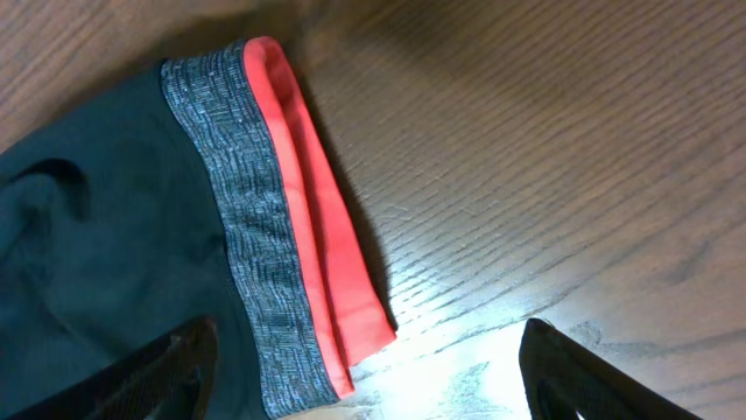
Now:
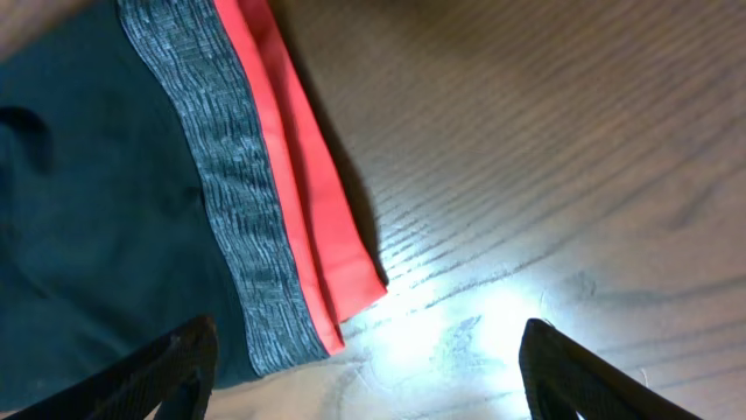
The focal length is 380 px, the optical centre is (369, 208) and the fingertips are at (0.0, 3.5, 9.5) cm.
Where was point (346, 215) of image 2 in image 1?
[360, 264]
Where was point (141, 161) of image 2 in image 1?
[168, 209]
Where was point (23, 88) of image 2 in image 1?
[66, 140]
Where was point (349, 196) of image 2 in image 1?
[362, 247]
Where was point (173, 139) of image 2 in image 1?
[200, 191]
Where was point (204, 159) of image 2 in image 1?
[228, 210]
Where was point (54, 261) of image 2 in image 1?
[79, 300]
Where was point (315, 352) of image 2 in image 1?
[326, 397]
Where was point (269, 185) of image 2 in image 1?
[289, 236]
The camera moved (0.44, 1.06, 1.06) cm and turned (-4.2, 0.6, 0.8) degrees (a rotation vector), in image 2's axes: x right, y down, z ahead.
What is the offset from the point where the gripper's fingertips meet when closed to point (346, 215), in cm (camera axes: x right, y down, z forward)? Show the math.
In image 1: (360, 264)
Lens distortion: small
With the camera's turn undone = (360, 264) rotated by (4.2, -0.6, -0.8) degrees = (357, 236)
Shift in y = 236 - 215 = 21 px
Pixels from centre = 236 - 208 = 28 px
Depth = (focal length · move down - pixels from centre · move ahead) / shift = (380 · 1.06 - 28 · 1.06) / 21 = (402.8 - 29.68) / 21 = 373.12 / 21 = 17.8 cm
Right of the camera = (x - centre x) · depth / focal length = (346 - 369) · 17.8 / 380 = -1.1 cm
Down from the camera = (y - centre y) · depth / focal length = (215 - 208) · 17.8 / 380 = 0.3 cm
Offset = (right, down, depth) - fingertips = (-1.1, 0.3, 17.8) - (0.0, 3.5, 9.5) = (-1.1, -3.2, 8.3) cm
Between the fingers? no
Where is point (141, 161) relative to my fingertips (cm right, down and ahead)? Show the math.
In image 1: (168, 209)
Lens distortion: small
With the camera's turn undone = (168, 209) rotated by (4.2, -0.6, -0.8) degrees = (162, 184)
Shift in y = 184 - 161 = 23 px
Pixels from centre = 184 - 208 = -24 px
Depth = (focal length · move down - pixels from centre · move ahead) / shift = (380 · 1.06 - (-24) · 1.06) / 23 = (402.8 - (-25.44)) / 23 = 428.24 / 23 = 18.6 cm
Right of the camera = (x - centre x) · depth / focal length = (141 - 369) · 18.6 / 380 = -11.2 cm
Down from the camera = (y - centre y) · depth / focal length = (161 - 208) · 18.6 / 380 = -2.3 cm
Offset = (right, down, depth) - fingertips = (-11.2, -2.3, 18.6) - (0.0, 3.5, 9.5) = (-11.2, -5.8, 9.1) cm
Between the fingers? no
